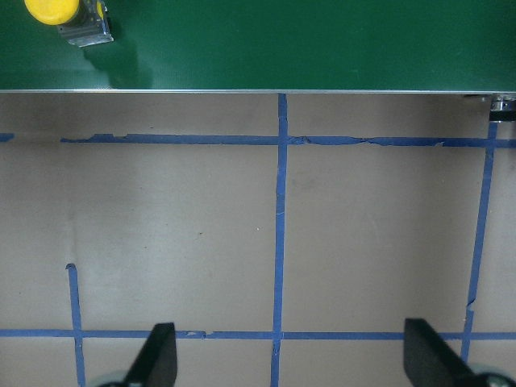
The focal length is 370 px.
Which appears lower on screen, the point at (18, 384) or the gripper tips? The point at (18, 384).
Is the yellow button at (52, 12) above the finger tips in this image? Yes.
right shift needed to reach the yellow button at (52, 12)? No.
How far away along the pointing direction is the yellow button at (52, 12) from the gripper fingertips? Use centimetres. 14.1 cm.
